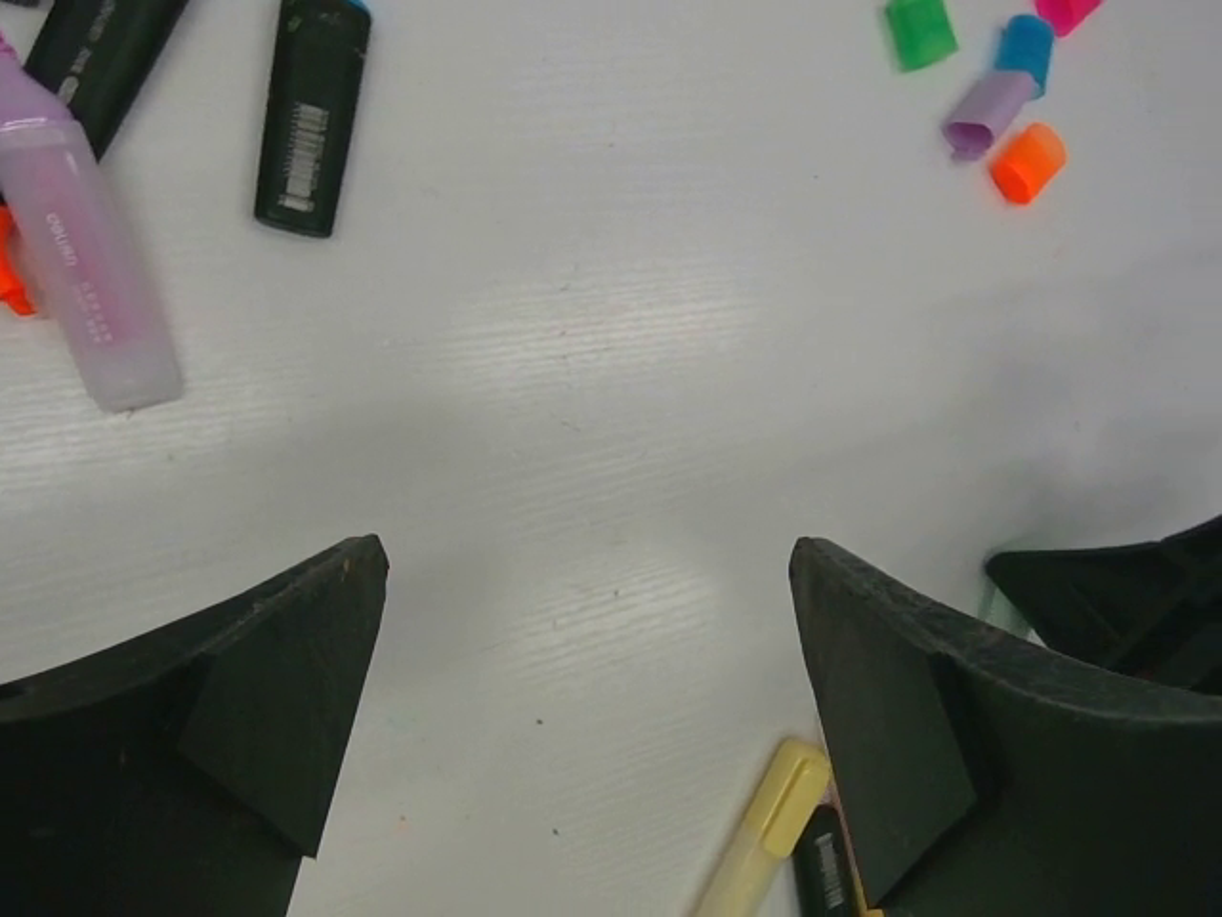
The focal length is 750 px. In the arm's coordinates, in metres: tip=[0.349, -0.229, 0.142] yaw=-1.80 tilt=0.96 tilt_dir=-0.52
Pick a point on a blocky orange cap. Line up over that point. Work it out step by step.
Blocky orange cap: pixel (1033, 157)
Where the gripper would land: (464, 520)
Gap right in the picture: about 0.263 m
Gap up in the picture: about 0.165 m
Picture right, in the arm's axes = (cos(yaw), sin(yaw)) = (cos(-1.80), sin(-1.80)) = (-0.227, -0.974)
Picture up, in the arm's axes = (-sin(yaw), cos(yaw)) = (0.974, -0.227)
Move = gap right * picture right + gap up * picture up = 0.263 * (-0.227, -0.974) + 0.165 * (0.974, -0.227) = (0.101, -0.294) m
Target = tip + move = (0.349, -0.229) + (0.101, -0.294) = (0.450, -0.523) m
Distance to move = sqrt(0.101^2 + (-0.294)^2) = 0.311 m
Lined up before the move (within 0.02 m)? 0.311 >= 0.02, so no
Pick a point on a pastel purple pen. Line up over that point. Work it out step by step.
Pastel purple pen: pixel (83, 256)
Where the gripper would land: (464, 520)
Gap right in the picture: about -0.111 m
Gap up in the picture: about 0.077 m
Picture right, in the arm's axes = (cos(yaw), sin(yaw)) = (cos(-1.80), sin(-1.80)) = (-0.227, -0.974)
Picture up, in the arm's axes = (-sin(yaw), cos(yaw)) = (0.974, -0.227)
Move = gap right * picture right + gap up * picture up = -0.111 * (-0.227, -0.974) + 0.077 * (0.974, -0.227) = (0.100, 0.091) m
Target = tip + move = (0.349, -0.229) + (0.100, 0.091) = (0.449, -0.138) m
Distance to move = sqrt(0.100^2 + 0.091^2) = 0.135 m
Lined up before the move (within 0.02 m)? 0.135 >= 0.02, so no
